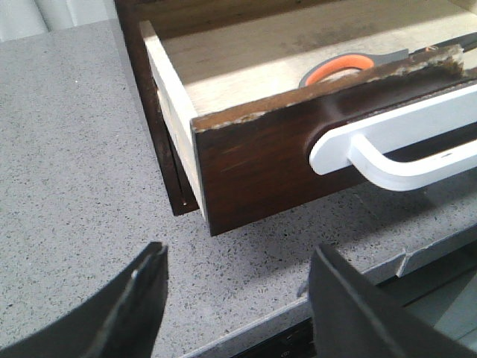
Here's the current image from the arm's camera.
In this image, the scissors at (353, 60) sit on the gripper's right.
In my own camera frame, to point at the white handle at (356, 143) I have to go up.
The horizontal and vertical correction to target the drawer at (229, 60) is 5 millimeters left and 44 millimeters up.
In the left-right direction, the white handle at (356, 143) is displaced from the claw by 62 millimeters right.
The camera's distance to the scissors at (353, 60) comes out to 310 millimeters.
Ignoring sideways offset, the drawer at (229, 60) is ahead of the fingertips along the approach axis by 244 millimeters.
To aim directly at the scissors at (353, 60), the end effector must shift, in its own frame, up.
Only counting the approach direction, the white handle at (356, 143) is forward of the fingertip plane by 82 millimeters.
